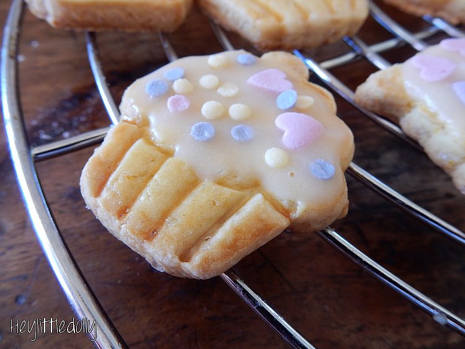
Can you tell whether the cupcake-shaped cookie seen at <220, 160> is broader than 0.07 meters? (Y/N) N
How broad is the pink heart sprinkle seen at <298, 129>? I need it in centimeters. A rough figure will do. approximately 1 centimeter
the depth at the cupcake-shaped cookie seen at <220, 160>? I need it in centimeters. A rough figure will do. approximately 14 centimeters
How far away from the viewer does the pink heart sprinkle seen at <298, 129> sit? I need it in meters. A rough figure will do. approximately 0.14 meters
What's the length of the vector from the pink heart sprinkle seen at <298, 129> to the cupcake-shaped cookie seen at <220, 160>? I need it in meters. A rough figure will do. approximately 0.02 meters
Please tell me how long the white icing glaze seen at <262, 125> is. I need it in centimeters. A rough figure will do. approximately 5 centimeters
